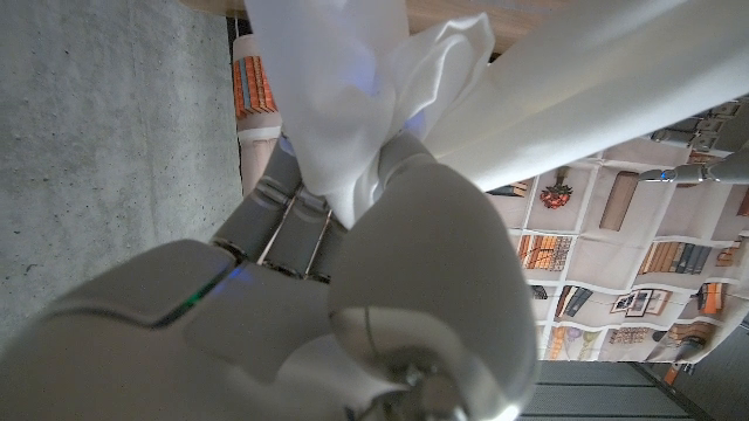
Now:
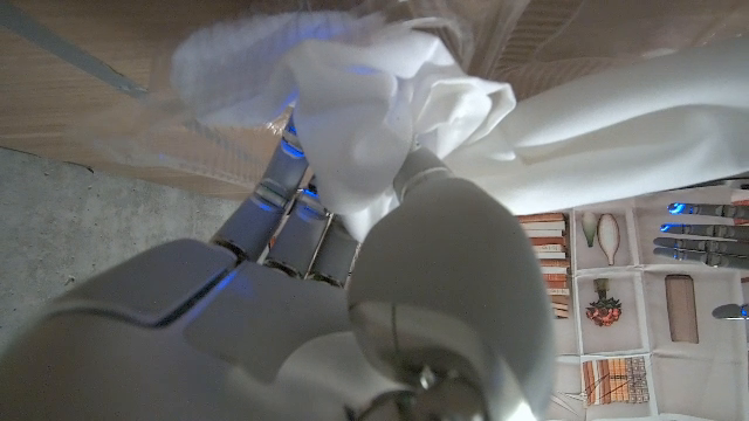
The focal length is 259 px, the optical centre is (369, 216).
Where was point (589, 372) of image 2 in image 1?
[525, 243]
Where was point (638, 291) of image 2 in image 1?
[590, 183]
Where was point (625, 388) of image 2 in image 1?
[548, 259]
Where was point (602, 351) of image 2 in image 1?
[541, 228]
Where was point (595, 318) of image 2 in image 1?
[545, 200]
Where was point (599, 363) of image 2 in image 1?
[536, 237]
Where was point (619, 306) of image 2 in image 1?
[570, 193]
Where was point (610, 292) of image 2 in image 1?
[567, 180]
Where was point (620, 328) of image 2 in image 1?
[563, 211]
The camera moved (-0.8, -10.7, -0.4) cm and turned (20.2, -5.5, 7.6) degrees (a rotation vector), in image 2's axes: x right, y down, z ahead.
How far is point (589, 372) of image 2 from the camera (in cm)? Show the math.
In image 1: (525, 243)
Lens distortion: small, but non-square pixels can throw off triangulation
Depth ≈ 66.3 cm
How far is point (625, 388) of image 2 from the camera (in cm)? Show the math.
In image 1: (548, 259)
Lens distortion: small, but non-square pixels can throw off triangulation
Depth ≈ 66.5 cm
